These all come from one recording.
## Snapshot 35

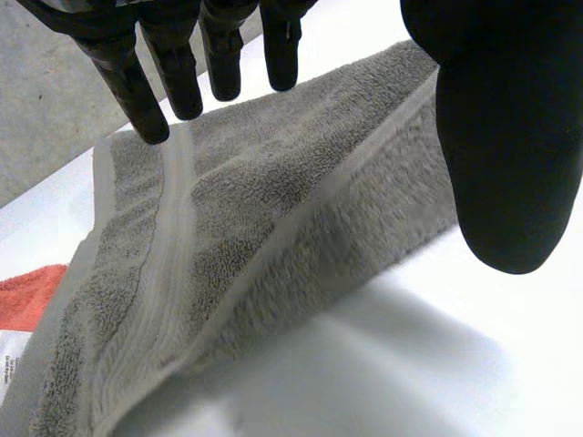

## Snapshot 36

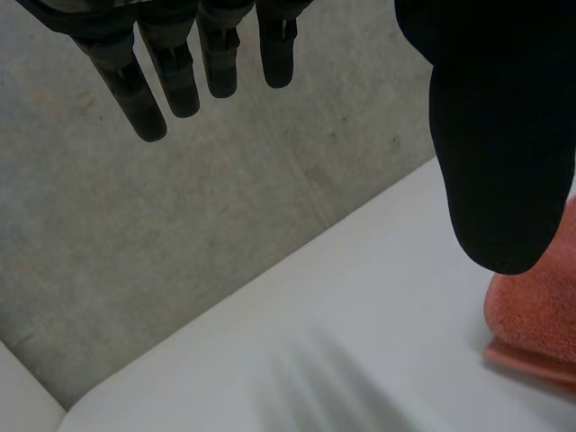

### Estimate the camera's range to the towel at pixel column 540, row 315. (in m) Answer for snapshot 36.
Looking through the camera, the towel at pixel column 540, row 315 is about 0.205 m away.

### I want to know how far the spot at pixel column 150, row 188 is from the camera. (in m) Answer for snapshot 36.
The spot at pixel column 150, row 188 sits 0.609 m from the camera.

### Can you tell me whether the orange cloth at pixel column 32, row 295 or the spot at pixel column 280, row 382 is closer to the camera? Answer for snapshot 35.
Of the spot at pixel column 280, row 382 and the orange cloth at pixel column 32, row 295, the one nearer the lens is the spot at pixel column 280, row 382.

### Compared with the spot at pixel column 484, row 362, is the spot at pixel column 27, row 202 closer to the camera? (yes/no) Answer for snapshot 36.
No.

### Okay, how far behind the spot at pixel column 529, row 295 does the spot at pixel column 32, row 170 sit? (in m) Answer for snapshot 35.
Seen from the camera, the spot at pixel column 32, row 170 lies further off than the spot at pixel column 529, row 295 by about 0.418 m.

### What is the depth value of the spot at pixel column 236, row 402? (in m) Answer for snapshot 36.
Looking through the camera, the spot at pixel column 236, row 402 is about 0.358 m away.

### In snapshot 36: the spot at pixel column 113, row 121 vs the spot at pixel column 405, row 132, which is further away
From the camera's viewpoint, the farther of the spot at pixel column 113, row 121 and the spot at pixel column 405, row 132 is the spot at pixel column 405, row 132.

